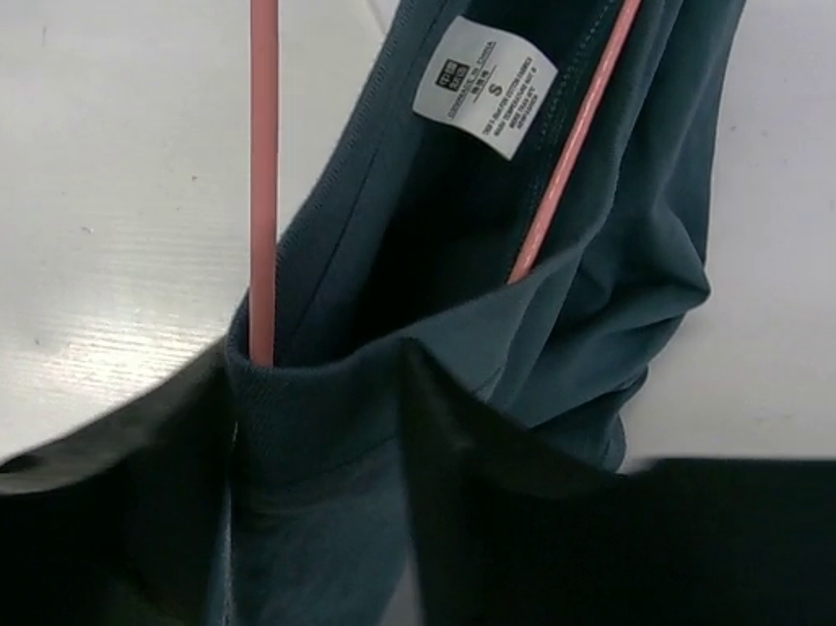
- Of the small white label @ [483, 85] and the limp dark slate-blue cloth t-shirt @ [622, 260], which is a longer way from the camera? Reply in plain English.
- Of the small white label @ [483, 85] and the limp dark slate-blue cloth t-shirt @ [622, 260], the more distant from the viewpoint is the limp dark slate-blue cloth t-shirt.
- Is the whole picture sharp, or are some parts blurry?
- Bottom corners are very blurry
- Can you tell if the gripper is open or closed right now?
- Hard to tell, too blurred
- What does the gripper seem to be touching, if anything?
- The dark blurred shapes at the bottom seem to be up against dark blue fabric, but it's unclear whether they grip it.
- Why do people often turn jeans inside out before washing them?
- It helps keep the outside from fading and wearing.
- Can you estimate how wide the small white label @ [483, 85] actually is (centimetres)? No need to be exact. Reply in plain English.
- The span of the small white label @ [483, 85] from edge to edge is 3 cm.
